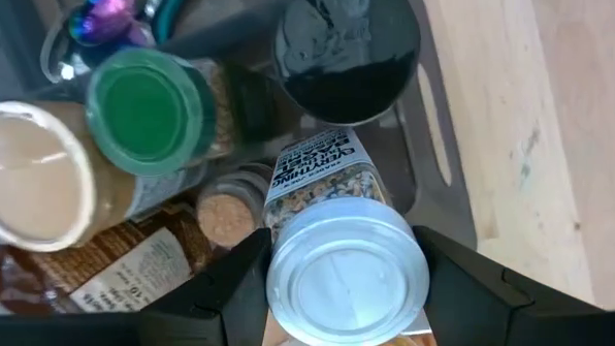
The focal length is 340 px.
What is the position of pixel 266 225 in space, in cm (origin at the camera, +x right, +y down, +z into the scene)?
(-1.3, 1.7, 10.8)

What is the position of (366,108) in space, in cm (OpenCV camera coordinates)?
(1.8, -1.9, 10.0)

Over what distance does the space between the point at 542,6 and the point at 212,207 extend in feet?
0.697

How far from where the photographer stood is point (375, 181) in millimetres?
107

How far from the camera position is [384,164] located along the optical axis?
0.218 m

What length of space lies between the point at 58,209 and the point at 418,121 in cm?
18.9

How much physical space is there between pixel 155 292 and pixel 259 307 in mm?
113

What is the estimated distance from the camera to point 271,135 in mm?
220

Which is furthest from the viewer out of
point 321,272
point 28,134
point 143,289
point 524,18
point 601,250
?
point 601,250

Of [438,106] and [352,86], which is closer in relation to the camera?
[352,86]

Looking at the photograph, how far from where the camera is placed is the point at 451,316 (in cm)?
7.8

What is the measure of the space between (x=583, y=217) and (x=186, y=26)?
0.281 m

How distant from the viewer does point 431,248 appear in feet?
0.286

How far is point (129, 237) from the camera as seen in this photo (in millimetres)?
174

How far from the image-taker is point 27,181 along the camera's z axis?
12.2cm

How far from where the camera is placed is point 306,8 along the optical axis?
0.314 ft

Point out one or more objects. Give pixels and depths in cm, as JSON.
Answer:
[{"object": "cork-topped jar", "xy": [228, 214], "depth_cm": 17.2}, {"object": "black-lidded jar", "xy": [348, 48], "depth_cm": 9.6}, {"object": "spice jar", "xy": [343, 253], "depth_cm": 8.0}, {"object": "tan-lidded tub", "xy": [32, 177], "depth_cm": 12.2}, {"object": "green-lidded jar", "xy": [139, 108], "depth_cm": 11.3}]

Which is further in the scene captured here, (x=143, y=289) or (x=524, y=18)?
(x=524, y=18)
